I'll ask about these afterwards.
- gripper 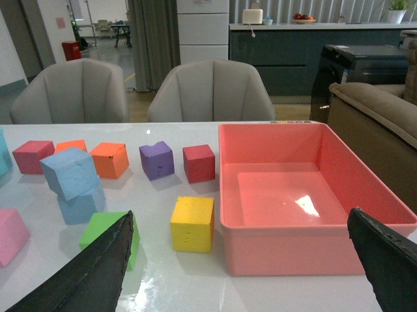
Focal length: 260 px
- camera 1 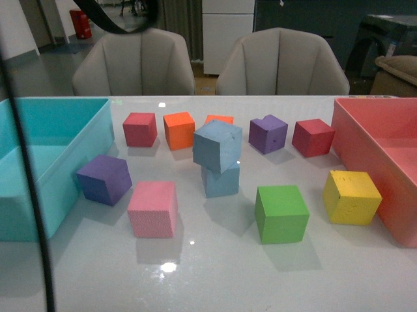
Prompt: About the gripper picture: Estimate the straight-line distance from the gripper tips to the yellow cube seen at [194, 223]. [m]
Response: 0.287 metres.

